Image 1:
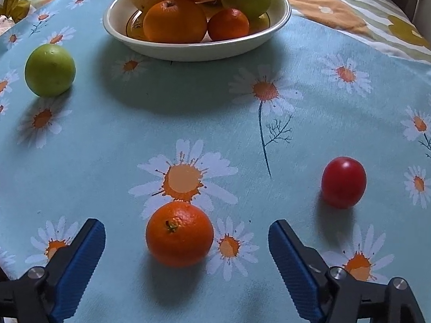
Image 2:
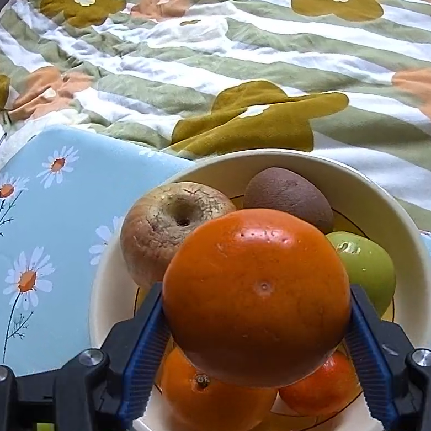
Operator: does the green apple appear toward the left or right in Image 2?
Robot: right
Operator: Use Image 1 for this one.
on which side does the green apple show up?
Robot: left
